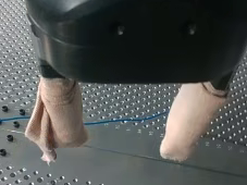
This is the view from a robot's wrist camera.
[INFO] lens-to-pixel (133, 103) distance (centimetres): 63
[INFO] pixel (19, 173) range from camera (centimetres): 47
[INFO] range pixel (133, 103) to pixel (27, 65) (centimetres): 23
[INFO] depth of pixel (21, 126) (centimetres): 54
